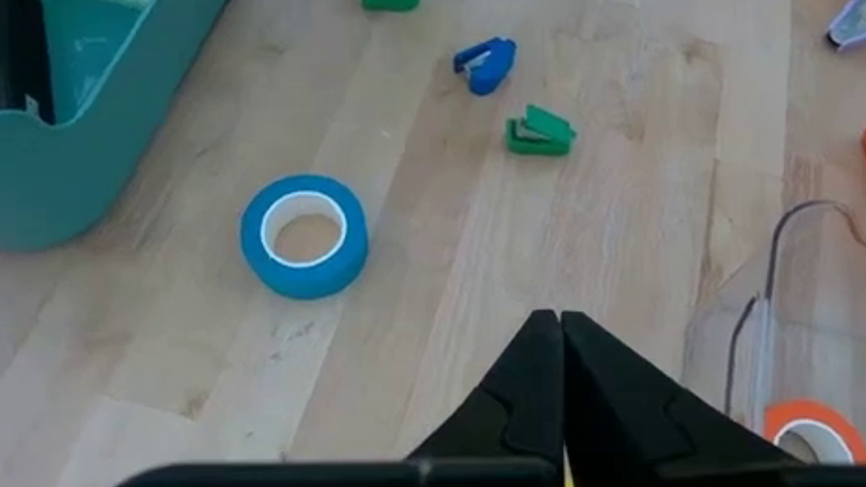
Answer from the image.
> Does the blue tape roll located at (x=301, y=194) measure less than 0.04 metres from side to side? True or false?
False
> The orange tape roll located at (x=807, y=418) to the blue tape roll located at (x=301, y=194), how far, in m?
0.278
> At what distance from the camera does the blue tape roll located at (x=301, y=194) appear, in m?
0.314
